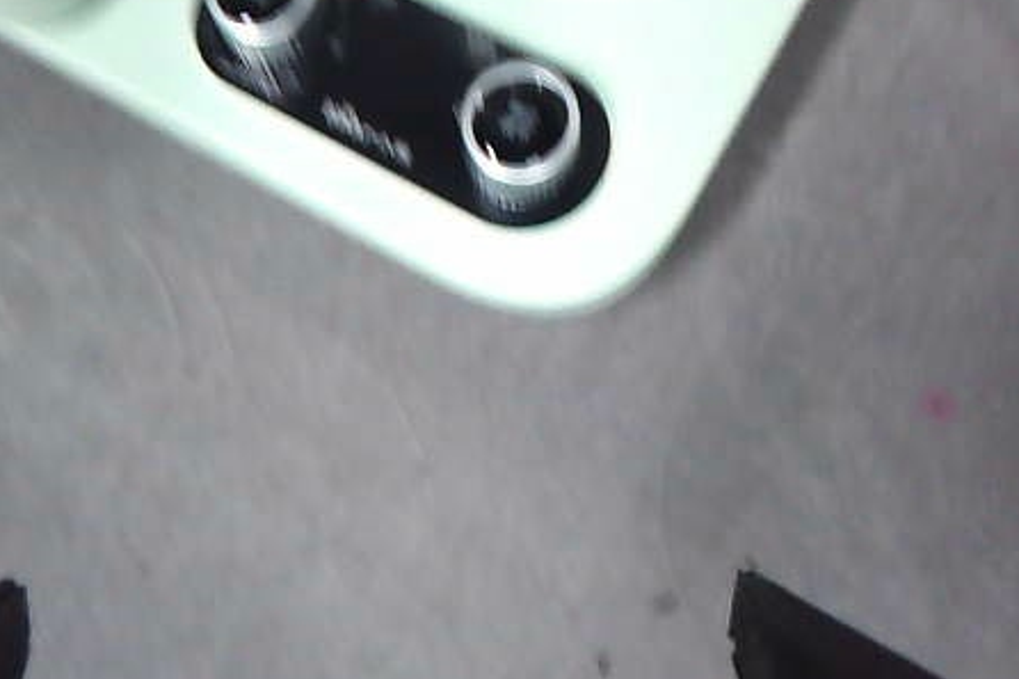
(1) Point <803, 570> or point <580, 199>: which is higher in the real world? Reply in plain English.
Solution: It's point <580, 199>.
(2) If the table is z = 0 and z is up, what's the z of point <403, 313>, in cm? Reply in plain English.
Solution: It's 0.0 cm up.
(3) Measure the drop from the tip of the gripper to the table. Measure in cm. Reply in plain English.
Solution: The drop is 21.9 cm.
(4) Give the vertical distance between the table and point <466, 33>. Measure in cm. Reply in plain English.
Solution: It's 5.6 cm up.
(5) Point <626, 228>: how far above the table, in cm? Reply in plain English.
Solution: Its height is 5.3 cm.
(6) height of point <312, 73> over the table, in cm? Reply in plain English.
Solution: It's 5.5 cm up.
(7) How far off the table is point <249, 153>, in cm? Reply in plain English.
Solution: Its height is 5.2 cm.
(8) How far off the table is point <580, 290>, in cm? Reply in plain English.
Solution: Its height is 5.1 cm.
